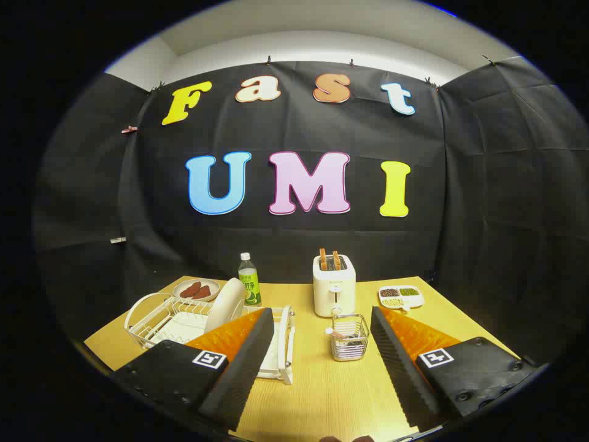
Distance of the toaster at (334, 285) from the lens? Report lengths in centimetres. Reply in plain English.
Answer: Along the camera's viewing axis, the toaster at (334, 285) is 50.5 cm out.
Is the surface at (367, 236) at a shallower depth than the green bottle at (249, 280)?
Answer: No
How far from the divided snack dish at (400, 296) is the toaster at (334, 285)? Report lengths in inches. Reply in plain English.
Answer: Taking depth into account, the toaster at (334, 285) and the divided snack dish at (400, 296) are 11.0 in apart.
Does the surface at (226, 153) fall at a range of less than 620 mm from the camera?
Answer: No
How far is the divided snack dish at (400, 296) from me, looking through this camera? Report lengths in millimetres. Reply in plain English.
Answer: From where the picture was taken, the divided snack dish at (400, 296) is about 571 mm away.
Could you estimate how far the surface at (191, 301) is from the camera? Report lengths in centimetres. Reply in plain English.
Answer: Measured from the camera, the surface at (191, 301) is 48.7 cm away.
